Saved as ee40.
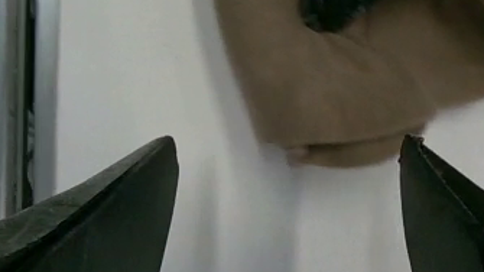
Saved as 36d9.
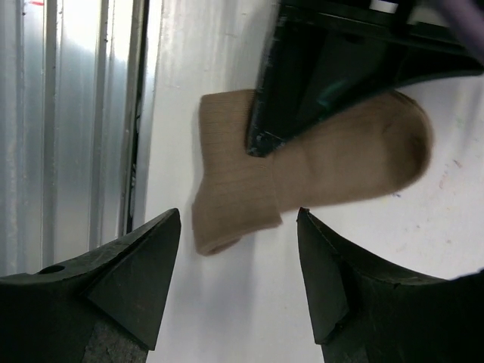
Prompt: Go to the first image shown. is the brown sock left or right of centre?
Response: right

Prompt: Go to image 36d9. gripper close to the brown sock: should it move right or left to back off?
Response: left

